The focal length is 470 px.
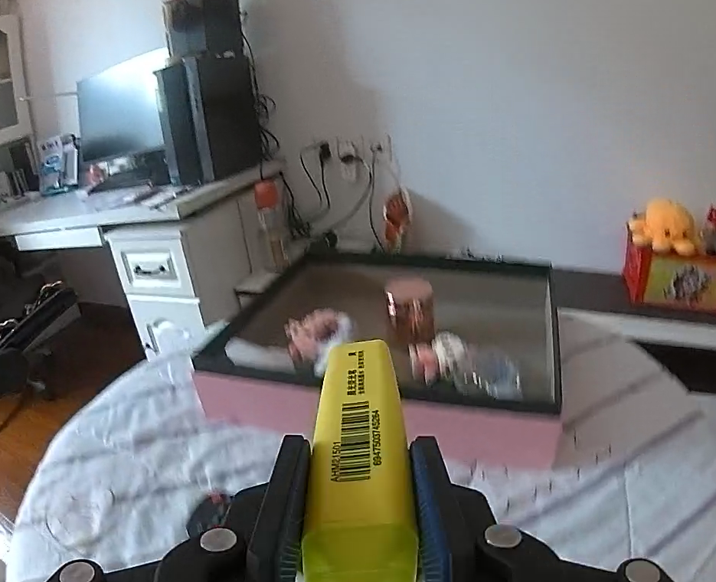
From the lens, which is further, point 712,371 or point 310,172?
point 310,172

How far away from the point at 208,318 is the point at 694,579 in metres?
1.199

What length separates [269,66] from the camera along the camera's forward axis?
1.385 metres

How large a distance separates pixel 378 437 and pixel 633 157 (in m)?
1.342

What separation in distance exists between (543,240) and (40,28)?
2.367 metres

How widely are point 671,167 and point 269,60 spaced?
125.1 centimetres

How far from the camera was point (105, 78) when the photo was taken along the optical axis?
142.7cm

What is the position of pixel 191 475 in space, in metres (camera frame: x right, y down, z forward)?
(-0.121, 0.131, 0.307)

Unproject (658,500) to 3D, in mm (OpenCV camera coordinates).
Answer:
(196, 131, 239)

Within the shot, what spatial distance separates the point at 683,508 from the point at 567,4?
1270mm

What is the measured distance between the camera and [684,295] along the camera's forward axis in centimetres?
102.9

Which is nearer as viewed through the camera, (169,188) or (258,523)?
(258,523)

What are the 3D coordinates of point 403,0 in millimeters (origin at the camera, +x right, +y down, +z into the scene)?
(131, -840, 1171)

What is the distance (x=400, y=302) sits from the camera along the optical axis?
41.6 cm

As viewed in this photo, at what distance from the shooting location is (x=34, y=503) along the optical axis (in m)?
0.274

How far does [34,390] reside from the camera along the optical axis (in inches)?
65.19

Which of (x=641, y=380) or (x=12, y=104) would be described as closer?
(x=641, y=380)

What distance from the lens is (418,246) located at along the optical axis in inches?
58.15

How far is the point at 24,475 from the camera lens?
1.207 m

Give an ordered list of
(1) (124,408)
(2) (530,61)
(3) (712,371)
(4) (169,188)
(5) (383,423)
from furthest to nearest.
(4) (169,188) > (2) (530,61) > (3) (712,371) > (1) (124,408) > (5) (383,423)

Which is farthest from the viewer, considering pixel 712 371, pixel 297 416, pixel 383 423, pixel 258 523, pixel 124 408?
pixel 712 371

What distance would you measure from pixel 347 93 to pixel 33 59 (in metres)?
1.687

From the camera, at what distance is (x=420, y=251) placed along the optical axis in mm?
1477
